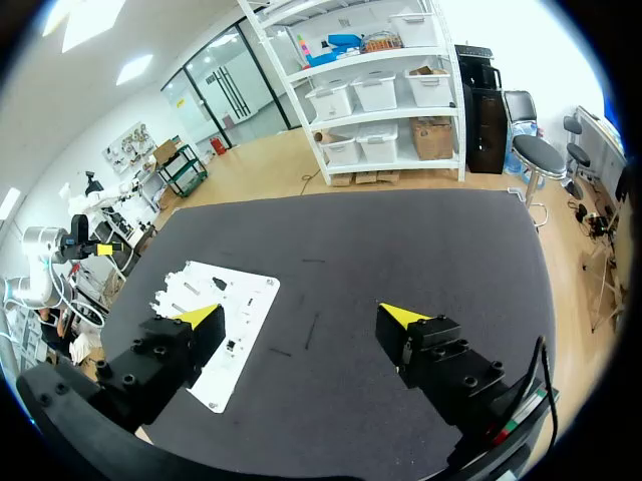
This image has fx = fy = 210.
1. Tell me the distance between the camera and point (382, 106). [m]
~1.08 m.
2. How far are point (228, 119) and point (213, 89) from each other? [m]
~0.64 m.
3. Say the depth of point (228, 119). [m]
~3.08 m.
4. Point (194, 118) nearer to the lens than point (308, 134)? Reply YES or NO.
NO.
5. Is point (213, 89) set back farther from the camera than point (290, 169)? Reply YES or NO.
YES.
6. Work out how far point (407, 209) is from the camera's viewpoint. [m]
~0.35 m.
